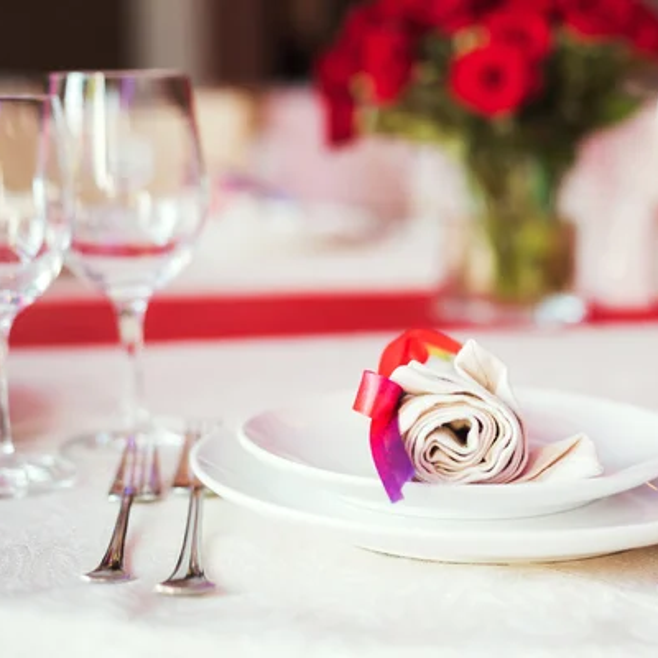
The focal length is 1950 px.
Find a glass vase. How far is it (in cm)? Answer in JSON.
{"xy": [510, 245], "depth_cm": 168.5}
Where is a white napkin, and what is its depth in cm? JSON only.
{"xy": [477, 426], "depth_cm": 87.8}
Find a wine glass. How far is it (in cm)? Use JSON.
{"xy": [132, 203], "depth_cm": 111.4}
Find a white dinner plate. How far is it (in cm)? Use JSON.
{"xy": [538, 538], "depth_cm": 83.3}
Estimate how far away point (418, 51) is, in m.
1.662
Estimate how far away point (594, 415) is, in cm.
100.8
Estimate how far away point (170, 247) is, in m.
1.127
